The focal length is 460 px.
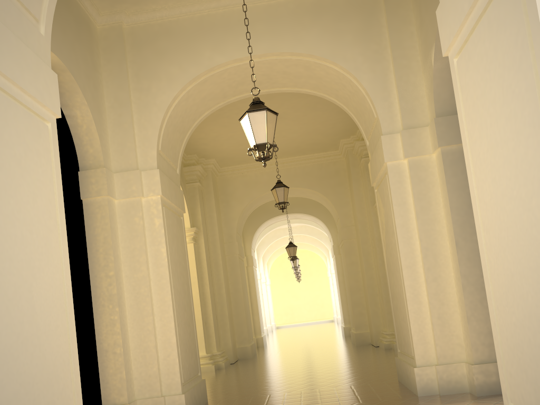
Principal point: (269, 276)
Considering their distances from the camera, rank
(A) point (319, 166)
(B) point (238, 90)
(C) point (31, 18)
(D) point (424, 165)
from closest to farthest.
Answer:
(C) point (31, 18), (D) point (424, 165), (B) point (238, 90), (A) point (319, 166)

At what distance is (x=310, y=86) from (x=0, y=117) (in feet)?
20.1

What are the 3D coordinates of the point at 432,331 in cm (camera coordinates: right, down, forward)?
(243, 83, 692)

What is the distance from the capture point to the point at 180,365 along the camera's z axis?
23.8ft

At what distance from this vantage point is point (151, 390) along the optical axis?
7100mm

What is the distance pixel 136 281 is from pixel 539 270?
5717 mm

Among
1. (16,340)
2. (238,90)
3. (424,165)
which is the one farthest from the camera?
(238,90)

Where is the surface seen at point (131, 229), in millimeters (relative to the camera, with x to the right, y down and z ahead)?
(-2193, -734, 7287)

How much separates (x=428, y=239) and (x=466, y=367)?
76.5 inches

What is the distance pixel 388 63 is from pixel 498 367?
5315mm

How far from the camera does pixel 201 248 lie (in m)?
14.2

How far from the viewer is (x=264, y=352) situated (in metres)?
17.4

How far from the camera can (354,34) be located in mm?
7312

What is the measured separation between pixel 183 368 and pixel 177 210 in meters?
2.86

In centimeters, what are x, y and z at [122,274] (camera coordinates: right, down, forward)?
(-231, -3, 724)

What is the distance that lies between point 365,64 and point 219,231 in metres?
8.78

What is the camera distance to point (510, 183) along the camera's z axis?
3.22 metres

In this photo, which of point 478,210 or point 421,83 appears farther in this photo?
point 421,83

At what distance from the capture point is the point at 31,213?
3.70m

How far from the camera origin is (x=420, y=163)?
276 inches

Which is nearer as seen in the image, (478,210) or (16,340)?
(16,340)

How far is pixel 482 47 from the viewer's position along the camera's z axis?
3.38 m

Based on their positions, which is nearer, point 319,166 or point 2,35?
point 2,35
